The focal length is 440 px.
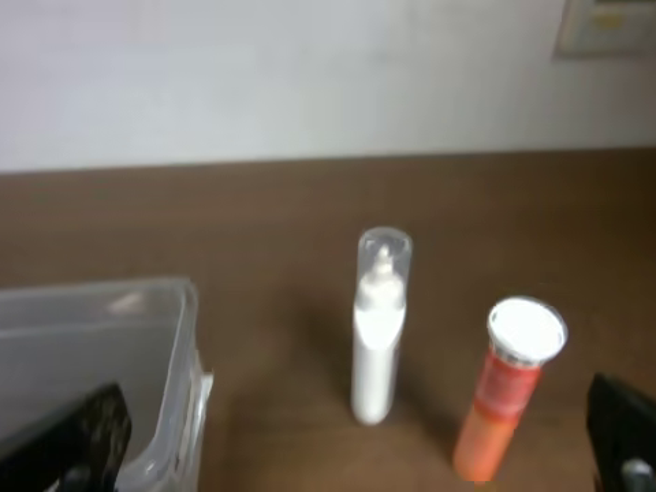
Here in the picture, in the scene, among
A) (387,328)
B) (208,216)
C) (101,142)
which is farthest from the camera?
(101,142)

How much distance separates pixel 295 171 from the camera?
23.62 inches

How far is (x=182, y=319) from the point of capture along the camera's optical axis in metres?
0.26

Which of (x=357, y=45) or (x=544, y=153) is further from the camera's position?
(x=544, y=153)

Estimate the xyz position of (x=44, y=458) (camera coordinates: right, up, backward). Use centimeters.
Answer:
(-4.2, -3.2, -6.7)

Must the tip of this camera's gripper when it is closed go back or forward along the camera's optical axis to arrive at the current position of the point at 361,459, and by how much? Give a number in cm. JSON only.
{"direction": "forward", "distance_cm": 19.9}

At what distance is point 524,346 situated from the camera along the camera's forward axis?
19.2 centimetres

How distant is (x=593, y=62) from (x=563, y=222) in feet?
0.77

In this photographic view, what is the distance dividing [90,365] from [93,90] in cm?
39.0

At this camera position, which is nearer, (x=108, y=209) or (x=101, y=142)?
(x=108, y=209)

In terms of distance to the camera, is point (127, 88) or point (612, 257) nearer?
point (612, 257)

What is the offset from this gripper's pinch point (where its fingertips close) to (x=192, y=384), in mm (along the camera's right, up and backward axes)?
(-87, -52, -183)

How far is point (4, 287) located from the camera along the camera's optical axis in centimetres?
43.6

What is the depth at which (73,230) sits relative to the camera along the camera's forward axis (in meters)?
0.51

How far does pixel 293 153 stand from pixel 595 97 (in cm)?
42.2

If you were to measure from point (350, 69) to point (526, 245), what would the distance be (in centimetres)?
30.5

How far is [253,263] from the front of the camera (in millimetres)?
455

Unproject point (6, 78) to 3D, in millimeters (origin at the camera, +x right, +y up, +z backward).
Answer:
(-395, 206, -549)

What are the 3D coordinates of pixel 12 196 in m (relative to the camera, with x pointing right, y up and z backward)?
(-0.400, 0.064, -0.569)

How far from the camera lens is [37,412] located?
32.8 cm

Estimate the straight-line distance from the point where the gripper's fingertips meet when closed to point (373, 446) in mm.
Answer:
232

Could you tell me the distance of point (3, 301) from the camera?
0.29m

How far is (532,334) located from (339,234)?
307mm

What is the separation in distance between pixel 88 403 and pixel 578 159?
0.68 m

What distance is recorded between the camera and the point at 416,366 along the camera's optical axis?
35.0 centimetres

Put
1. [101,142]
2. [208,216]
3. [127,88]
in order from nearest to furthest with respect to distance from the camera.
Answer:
[208,216] → [127,88] → [101,142]

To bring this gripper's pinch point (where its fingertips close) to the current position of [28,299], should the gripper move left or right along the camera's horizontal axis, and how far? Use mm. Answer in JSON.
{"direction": "left", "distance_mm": 195}
